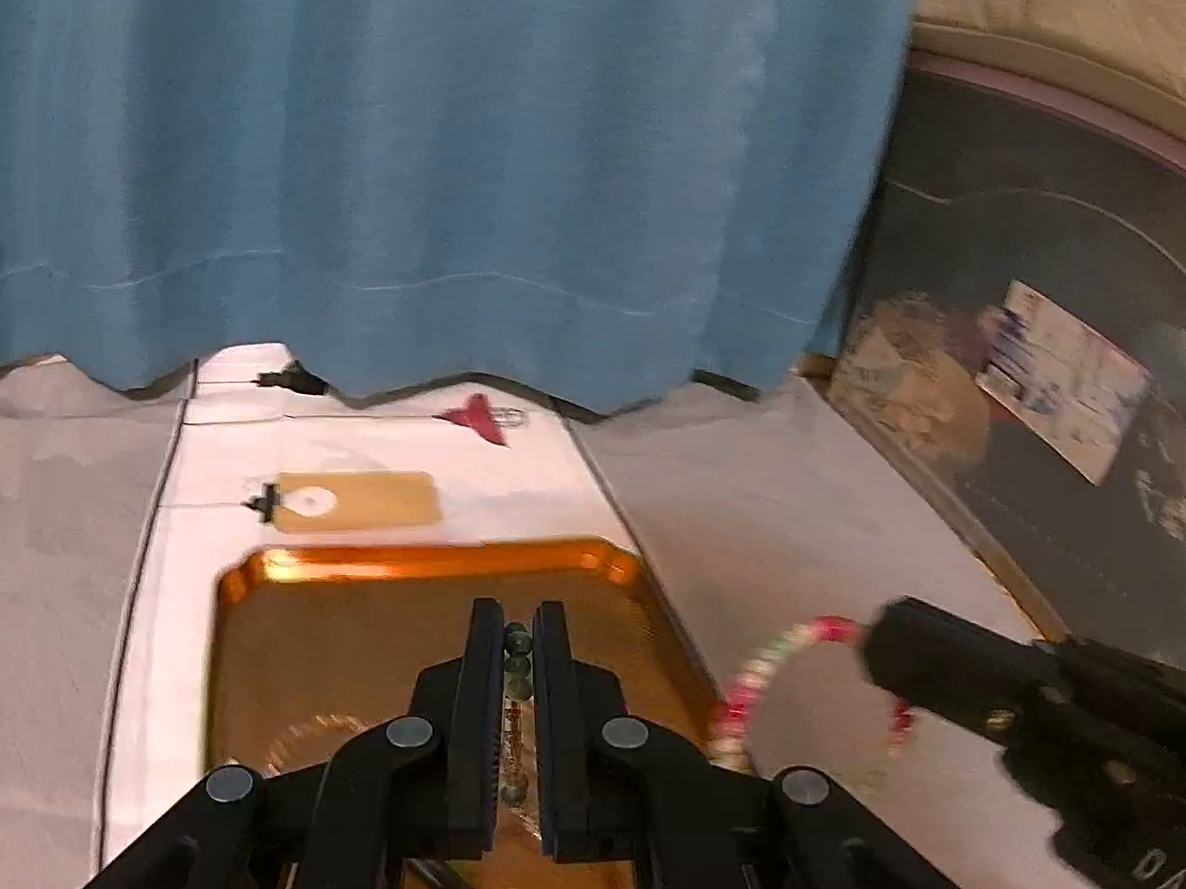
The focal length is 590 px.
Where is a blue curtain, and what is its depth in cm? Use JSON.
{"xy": [382, 107], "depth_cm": 31.7}
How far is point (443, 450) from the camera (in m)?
0.45
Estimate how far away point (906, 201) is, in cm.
47.3
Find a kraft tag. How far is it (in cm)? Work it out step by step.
Location: (358, 502)
Opposite edges: (277, 503), (438, 499)
Apparent size = √((438 − 277)² + (503 − 499)²) = 161 px
True size ≈ 11.1 cm
Depth = focal length × true size ÷ apparent size = 590 × 11.1 ÷ 161 = 40.7 cm
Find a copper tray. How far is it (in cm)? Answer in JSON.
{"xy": [429, 561], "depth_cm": 34.5}
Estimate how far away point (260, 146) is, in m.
0.37
